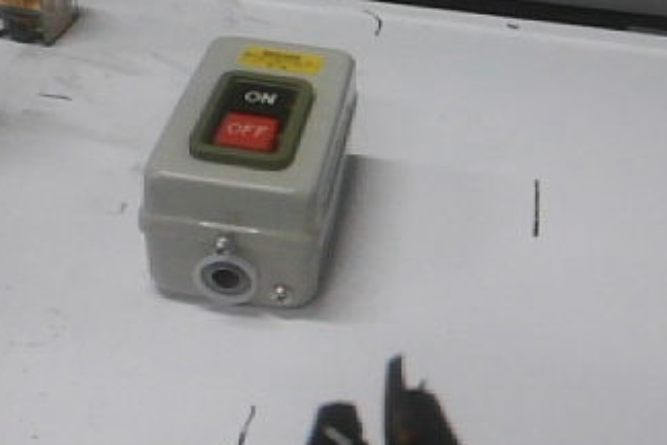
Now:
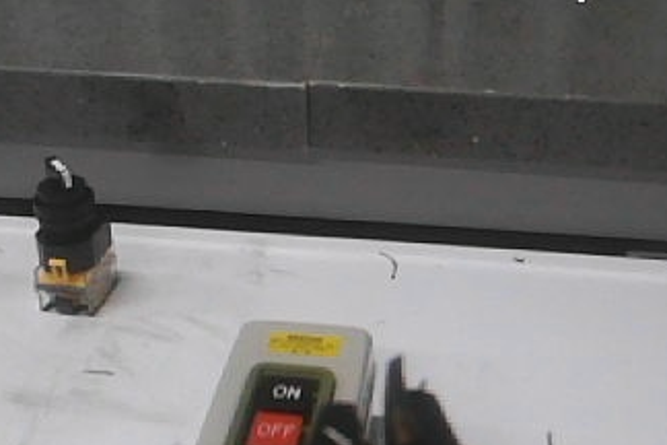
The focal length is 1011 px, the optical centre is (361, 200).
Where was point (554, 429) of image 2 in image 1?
[542, 178]
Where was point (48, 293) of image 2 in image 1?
[1, 17]
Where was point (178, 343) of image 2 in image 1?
[142, 76]
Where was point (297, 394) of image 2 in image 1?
[271, 100]
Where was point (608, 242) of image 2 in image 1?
[607, 15]
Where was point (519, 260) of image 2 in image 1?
[513, 26]
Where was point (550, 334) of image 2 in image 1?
[541, 94]
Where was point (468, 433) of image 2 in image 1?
[449, 176]
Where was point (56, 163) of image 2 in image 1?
out of view
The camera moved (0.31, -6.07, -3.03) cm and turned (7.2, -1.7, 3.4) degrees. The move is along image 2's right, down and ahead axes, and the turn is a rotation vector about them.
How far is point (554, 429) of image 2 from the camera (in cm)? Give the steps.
Match in image 1: (542, 178)
Lens distortion: small
With the camera's turn undone = (542, 178) rotated by (-7.2, 1.7, -3.4) degrees = (576, 294)
Parallax in y = 294 - 429 = -135 px
Pixels from centre = 294 - 200 = 94 px
Depth = (focal length · move down - pixels from centre · move ahead) / parallax = (1011 · (-6.07) - 94 · (-3.03)) / (-135) = (-6136.77 - (-284.82)) / (-135) = -5851.95 / (-135) = 43.3 cm
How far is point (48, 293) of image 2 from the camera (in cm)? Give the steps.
Match in image 1: (1, 17)
Lens distortion: small
With the camera's turn undone = (1, 17) rotated by (-7.2, 1.7, -3.4) degrees = (33, 167)
Parallax in y = 167 - 293 = -126 px
Pixels from centre = 167 - 200 = -33 px
Depth = (focal length · move down - pixels from centre · move ahead) / parallax = (1011 · (-6.07) - (-33) · (-3.03)) / (-126) = (-6136.77 - 99.99) / (-126) = -6236.76 / (-126) = 49.5 cm
